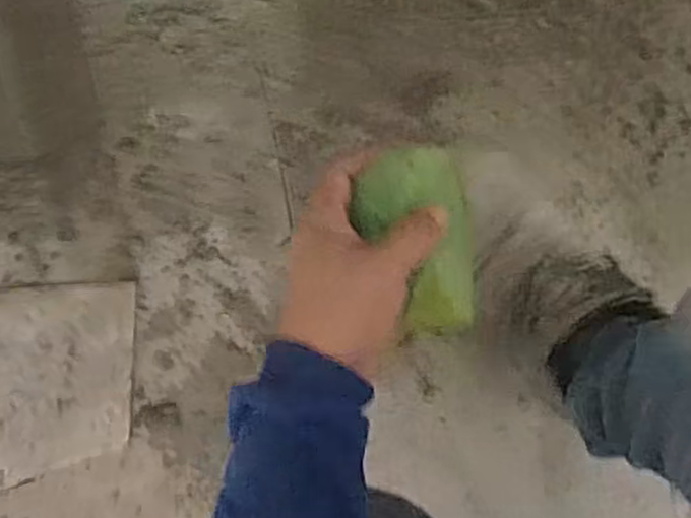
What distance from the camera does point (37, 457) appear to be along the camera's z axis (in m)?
0.598

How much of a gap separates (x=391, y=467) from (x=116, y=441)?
0.254 meters

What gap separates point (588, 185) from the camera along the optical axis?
698mm

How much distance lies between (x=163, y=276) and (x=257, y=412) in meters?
0.369

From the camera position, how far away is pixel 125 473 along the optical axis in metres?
0.719

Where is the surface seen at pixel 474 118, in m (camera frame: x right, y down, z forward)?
(0.118, -0.129, 0.704)

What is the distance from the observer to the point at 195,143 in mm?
712

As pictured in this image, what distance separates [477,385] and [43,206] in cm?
44.2

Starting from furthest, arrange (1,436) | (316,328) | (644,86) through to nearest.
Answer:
(644,86), (1,436), (316,328)

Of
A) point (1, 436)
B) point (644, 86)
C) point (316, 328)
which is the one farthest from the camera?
point (644, 86)

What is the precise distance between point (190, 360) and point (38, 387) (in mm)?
154

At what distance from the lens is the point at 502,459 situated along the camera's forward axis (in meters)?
0.706

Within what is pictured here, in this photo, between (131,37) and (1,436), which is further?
(131,37)

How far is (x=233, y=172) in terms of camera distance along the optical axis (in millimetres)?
710

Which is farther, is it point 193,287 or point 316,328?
point 193,287

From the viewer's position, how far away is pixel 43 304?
592 millimetres

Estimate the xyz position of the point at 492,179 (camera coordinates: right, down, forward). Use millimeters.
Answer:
(119, -65, 621)

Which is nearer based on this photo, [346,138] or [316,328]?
[316,328]

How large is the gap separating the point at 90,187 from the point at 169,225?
0.083 m

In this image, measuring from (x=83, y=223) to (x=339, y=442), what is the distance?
1.401 feet

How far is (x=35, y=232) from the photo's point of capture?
720 millimetres

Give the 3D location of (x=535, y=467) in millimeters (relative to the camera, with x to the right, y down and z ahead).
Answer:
(173, 191, 701)

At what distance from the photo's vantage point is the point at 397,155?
1.359 ft
